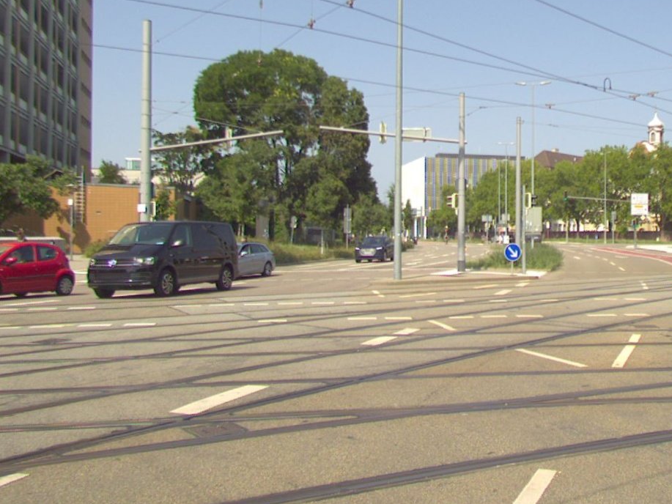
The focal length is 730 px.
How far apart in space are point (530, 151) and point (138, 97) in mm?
28018

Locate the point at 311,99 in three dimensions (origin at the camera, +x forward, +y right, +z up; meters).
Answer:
(78.61, -2.35, 15.69)

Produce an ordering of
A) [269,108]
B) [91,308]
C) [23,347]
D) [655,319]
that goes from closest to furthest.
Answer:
[23,347] < [655,319] < [91,308] < [269,108]

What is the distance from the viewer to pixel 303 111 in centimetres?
7659

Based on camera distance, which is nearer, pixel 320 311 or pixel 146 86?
pixel 320 311

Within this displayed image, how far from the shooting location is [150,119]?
110 ft

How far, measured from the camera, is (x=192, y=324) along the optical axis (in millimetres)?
12525

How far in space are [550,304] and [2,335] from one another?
32.5ft

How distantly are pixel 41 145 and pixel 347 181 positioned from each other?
28.3m

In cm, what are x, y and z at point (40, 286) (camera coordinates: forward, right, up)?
(2059, -750, -83)

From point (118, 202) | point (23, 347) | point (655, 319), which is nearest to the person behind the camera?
point (23, 347)

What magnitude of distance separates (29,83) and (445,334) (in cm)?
6344

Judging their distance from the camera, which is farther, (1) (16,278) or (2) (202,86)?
(2) (202,86)

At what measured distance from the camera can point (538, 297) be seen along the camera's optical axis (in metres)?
16.9

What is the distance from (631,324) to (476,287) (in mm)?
9108

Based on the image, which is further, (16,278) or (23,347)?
(16,278)

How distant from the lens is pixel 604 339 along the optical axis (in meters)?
9.76

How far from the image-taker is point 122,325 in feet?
41.9

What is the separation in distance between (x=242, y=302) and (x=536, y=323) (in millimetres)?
7221

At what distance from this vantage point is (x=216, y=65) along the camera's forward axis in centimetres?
7881

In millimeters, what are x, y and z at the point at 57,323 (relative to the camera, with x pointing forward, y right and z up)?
(13121, -4519, -1132)

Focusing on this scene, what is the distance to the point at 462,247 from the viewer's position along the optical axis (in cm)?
2971

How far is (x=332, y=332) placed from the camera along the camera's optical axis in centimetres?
1123
